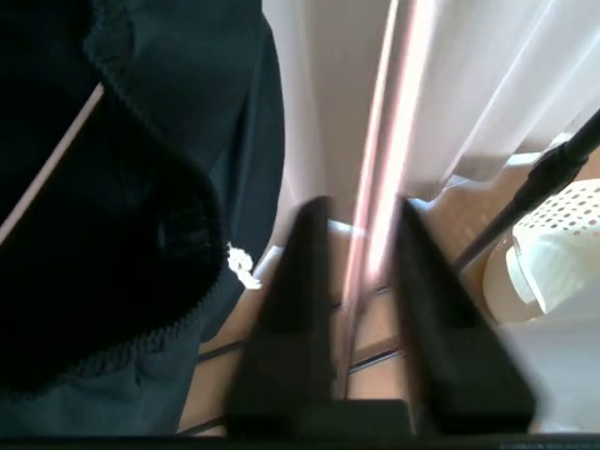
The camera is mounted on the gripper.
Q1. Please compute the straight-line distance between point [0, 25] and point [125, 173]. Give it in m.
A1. That's roughly 0.09 meters.

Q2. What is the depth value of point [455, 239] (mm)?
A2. 1162 millimeters.

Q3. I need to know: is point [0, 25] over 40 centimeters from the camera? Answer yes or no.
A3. no

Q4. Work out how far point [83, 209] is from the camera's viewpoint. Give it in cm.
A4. Its depth is about 23 centimeters.

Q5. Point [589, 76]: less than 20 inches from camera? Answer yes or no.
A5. no

